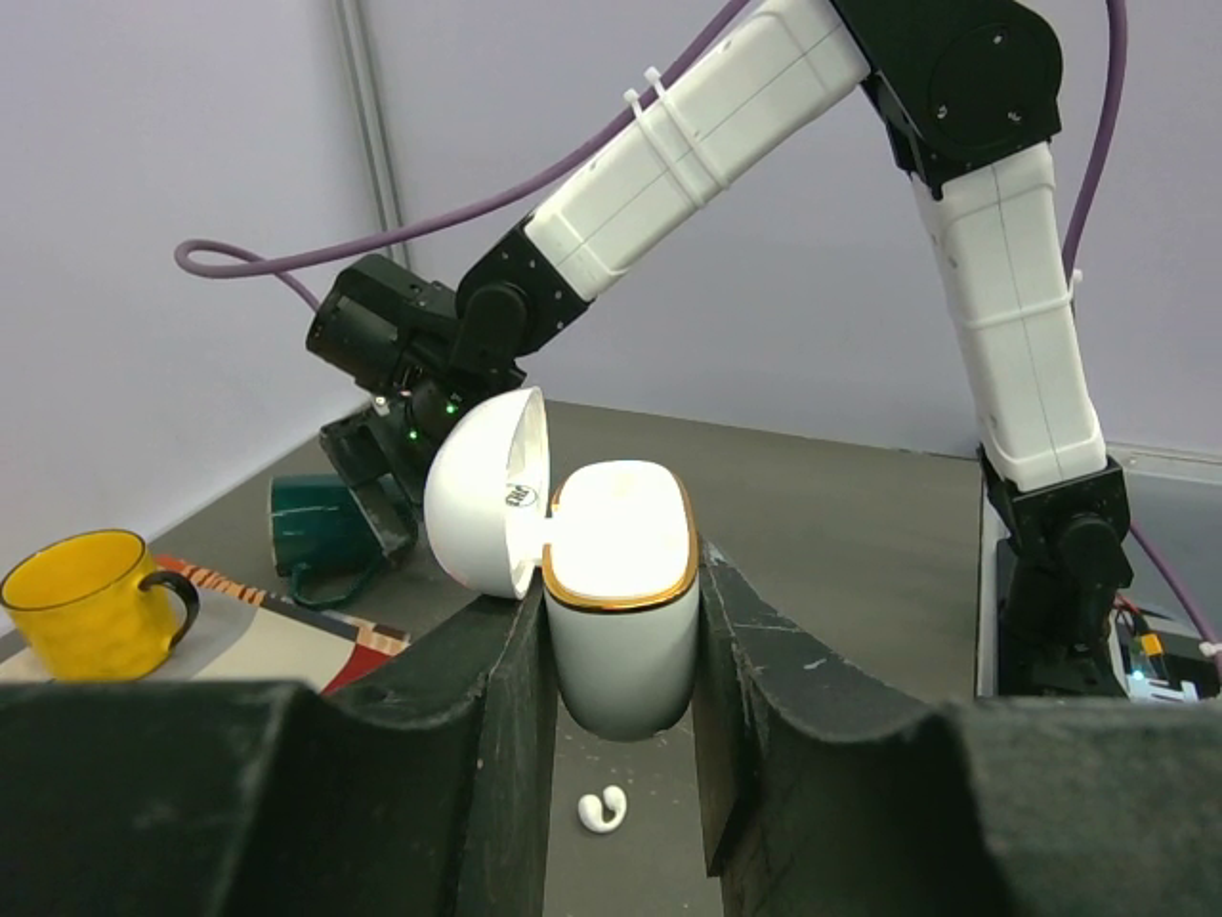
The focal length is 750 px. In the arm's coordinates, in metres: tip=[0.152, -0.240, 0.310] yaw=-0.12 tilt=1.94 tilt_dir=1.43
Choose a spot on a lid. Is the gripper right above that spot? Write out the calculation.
Lid: at (489, 476)
Going straight down, the gripper lands at: (625, 555)
Offset right in the picture ≈ -0.018 m
Offset up in the picture ≈ -0.022 m, after correcting for the viewing angle (in raw pixels, the point is above the landing spot)
Picture right, in the arm's axes = (cos(yaw), sin(yaw)) = (cos(-0.12), sin(-0.12)) = (0.993, -0.120)
Picture up, in the arm's axes = (-sin(yaw), cos(yaw)) = (0.120, 0.993)
Move = offset right * picture right + offset up * picture up = -0.018 * (0.993, -0.120) + (-0.022) * (0.120, 0.993) = (-0.021, -0.020) m
Target = tip + move = (0.152, -0.240) + (-0.021, -0.020) = (0.131, -0.260) m
Length of the move = sqrt((-0.021)^2 + (-0.020)^2) = 0.029 m
Lined up (within 0.02 m)? 0.029 >= 0.02, so no
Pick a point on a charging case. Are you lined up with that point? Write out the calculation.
Charging case: at (617, 549)
Going straight down, the gripper lands at: (625, 555)
Offset right in the picture ≈ 0.001 m
Offset up in the picture ≈ -0.025 m
Picture right, in the arm's axes = (cos(yaw), sin(yaw)) = (cos(-0.12), sin(-0.12)) = (0.993, -0.120)
Picture up, in the arm's axes = (-sin(yaw), cos(yaw)) = (0.120, 0.993)
Move = offset right * picture right + offset up * picture up = 0.001 * (0.993, -0.120) + (-0.025) * (0.120, 0.993) = (-0.002, -0.025) m
Target = tip + move = (0.152, -0.240) + (-0.002, -0.025) = (0.150, -0.265) m
Length of the move = sqrt((-0.002)^2 + (-0.025)^2) = 0.025 m
Lined up (within 0.02 m)? 0.025 >= 0.02, so no
